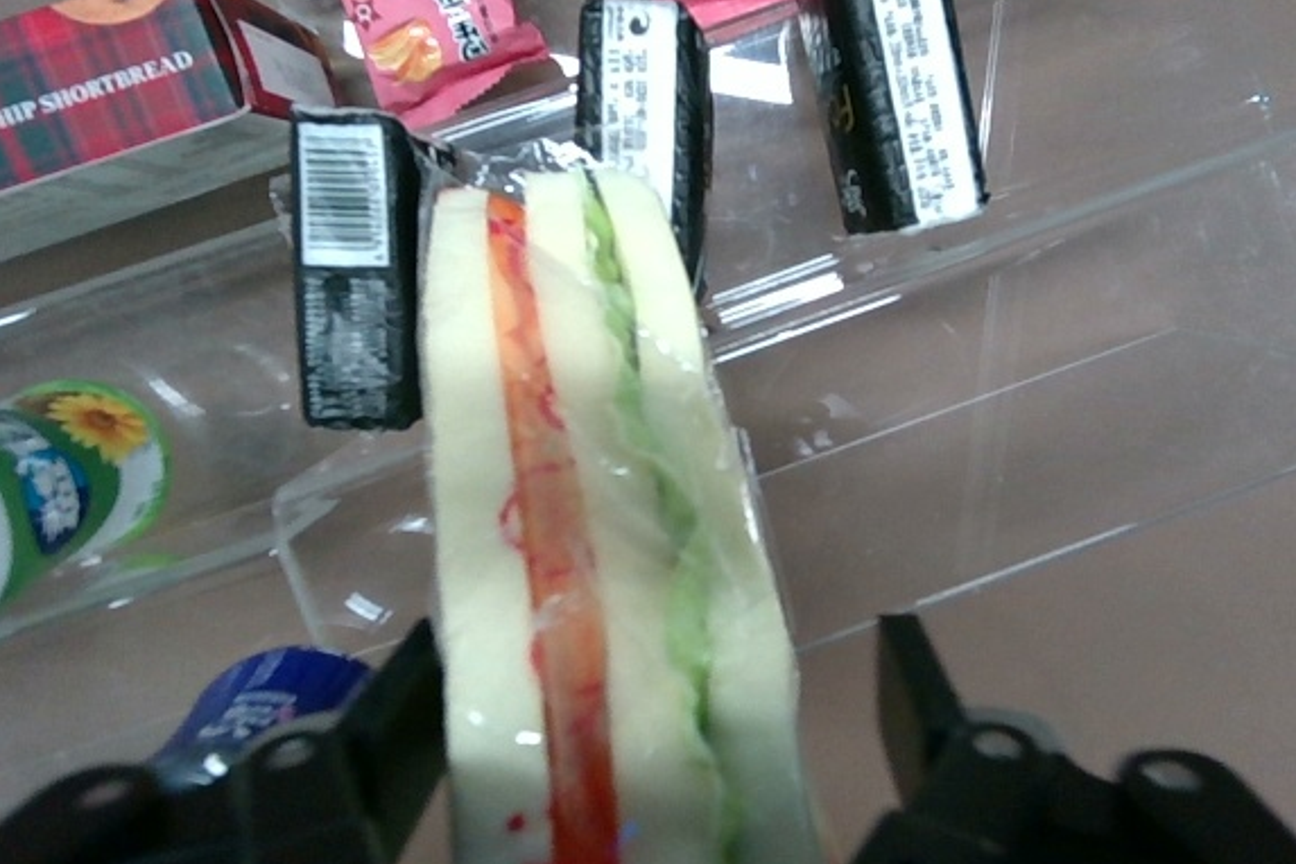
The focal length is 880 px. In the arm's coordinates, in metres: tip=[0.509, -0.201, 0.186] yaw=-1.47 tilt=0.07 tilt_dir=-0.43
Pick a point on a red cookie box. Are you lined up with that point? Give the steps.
Red cookie box: at (150, 87)
Going straight down, the gripper lands at: (676, 637)
Offset right in the image ≈ -0.136 m
Offset up in the image ≈ 0.115 m
Image right, in the arm's axes = (cos(yaw), sin(yaw)) = (cos(-1.47), sin(-1.47)) = (0.101, -0.995)
Image up, in the arm's axes = (-sin(yaw), cos(yaw)) = (0.995, 0.101)
Move = offset right × image right + offset up × image up = -0.136 × (0.101, -0.995) + 0.115 × (0.995, 0.101) = (0.101, 0.147) m
Goal = tip + move = (0.509, -0.201) + (0.101, 0.147) = (0.610, -0.054) m
Length of the move = √(0.101² + 0.147²) = 0.178 m
Lined up (within 0.02 m)? 0.178 ≥ 0.02, so no
